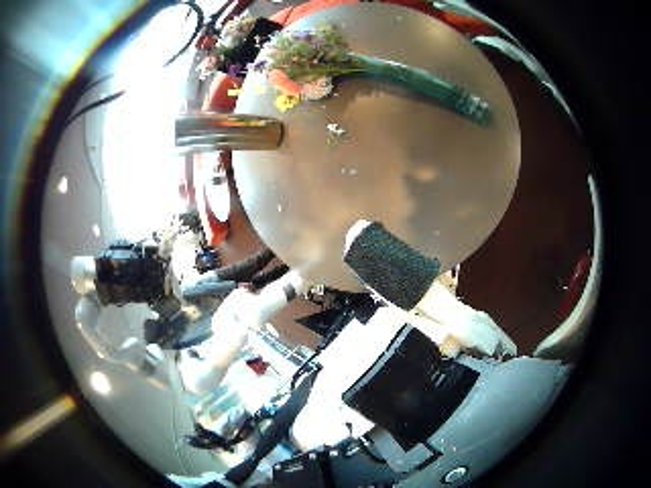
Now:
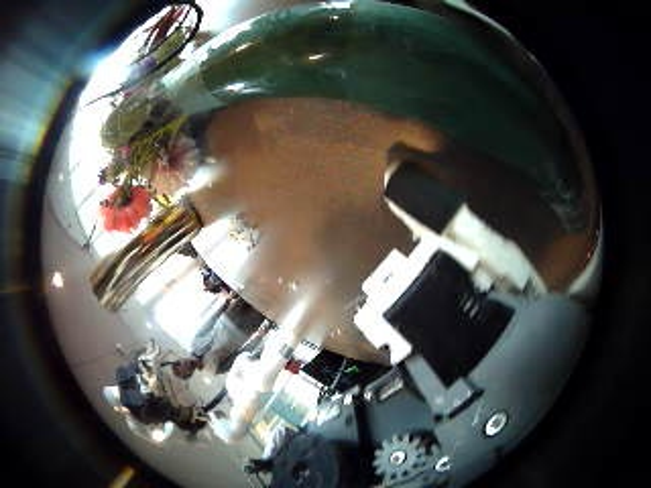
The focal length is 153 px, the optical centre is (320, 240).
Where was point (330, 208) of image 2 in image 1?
[396, 116]
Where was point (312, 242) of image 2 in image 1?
[383, 132]
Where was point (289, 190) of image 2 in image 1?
[381, 110]
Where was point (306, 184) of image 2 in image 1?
[389, 108]
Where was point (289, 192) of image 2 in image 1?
[380, 110]
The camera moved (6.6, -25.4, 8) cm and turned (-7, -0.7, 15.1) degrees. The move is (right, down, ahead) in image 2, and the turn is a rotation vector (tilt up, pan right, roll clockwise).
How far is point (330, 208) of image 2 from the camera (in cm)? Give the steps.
Same point in image 1: (396, 116)
Lens distortion: too large to triangulate
Depth by eye: about 9.7 cm
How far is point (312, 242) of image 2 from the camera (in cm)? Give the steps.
Same point in image 1: (383, 132)
Lens distortion: too large to triangulate
Depth by eye: about 12.7 cm
